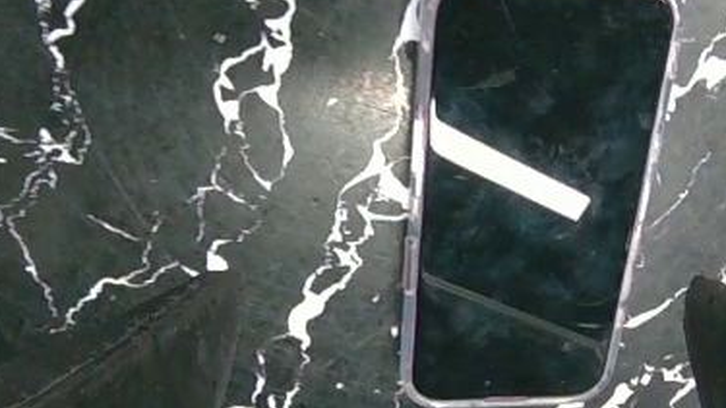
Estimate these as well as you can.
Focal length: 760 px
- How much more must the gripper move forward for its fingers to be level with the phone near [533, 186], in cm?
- 7.4cm
